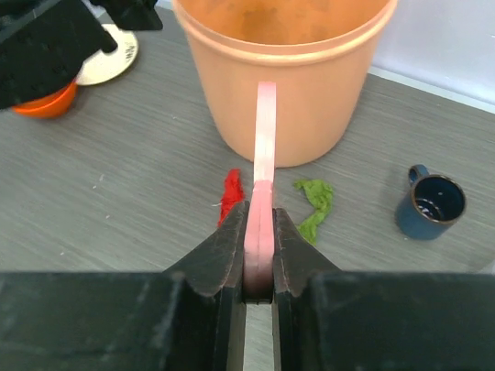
Prompt: For someone being photographed and looking back at this camera, is the orange bowl at (54, 105) on their left or right?
Response: right

Prompt: Suppose the dark mug moved straight down the image without any sideways drift. Would it end up in the left half of the frame?
Response: no

